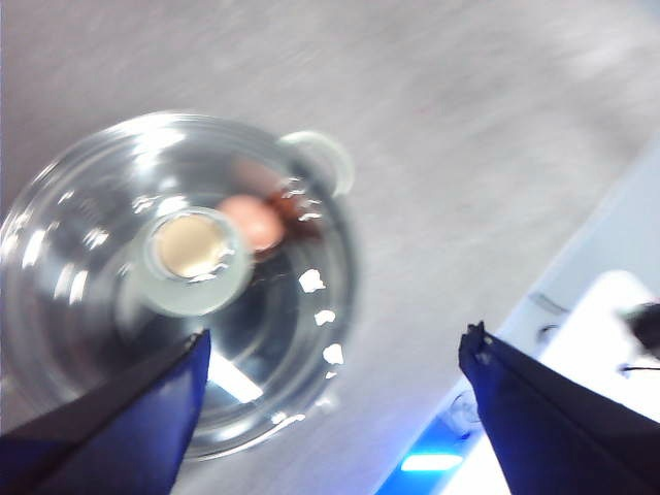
[request] If this photo were rotated 90 degrees counterclockwise, would the lid at (180,278) end up nearer the bottom or top?
[reply] bottom
[request] Would the lid at (180,278) survive a crop that discards the left half of the image?
[reply] no
